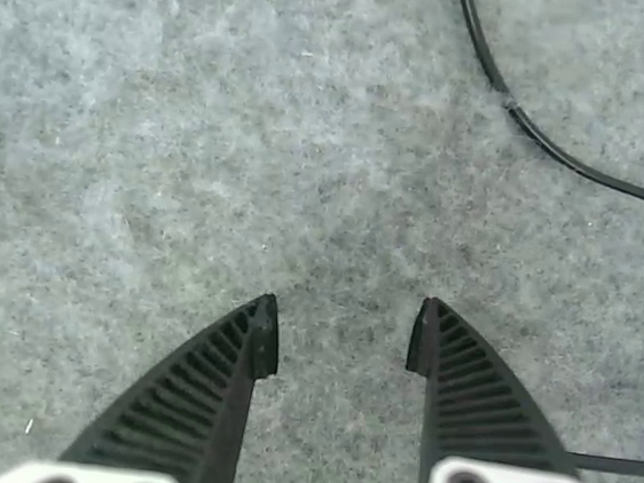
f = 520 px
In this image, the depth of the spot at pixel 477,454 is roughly 84 millimetres.
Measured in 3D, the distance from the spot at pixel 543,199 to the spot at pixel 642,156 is 35 millimetres.
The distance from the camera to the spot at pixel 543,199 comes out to 163 millimetres.
